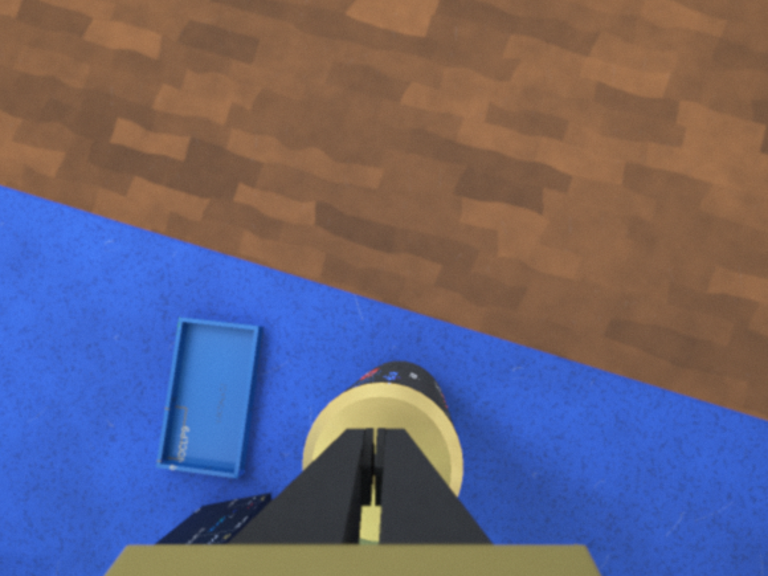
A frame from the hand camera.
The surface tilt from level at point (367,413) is 0°.
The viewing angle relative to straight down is 7°.
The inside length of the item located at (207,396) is 83 millimeters.
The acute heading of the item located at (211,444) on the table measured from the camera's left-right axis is 84°.
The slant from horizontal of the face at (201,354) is 0°.
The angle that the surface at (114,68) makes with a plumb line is 90°.
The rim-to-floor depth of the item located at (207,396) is 8 millimeters.
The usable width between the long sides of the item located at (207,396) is 44 millimeters.
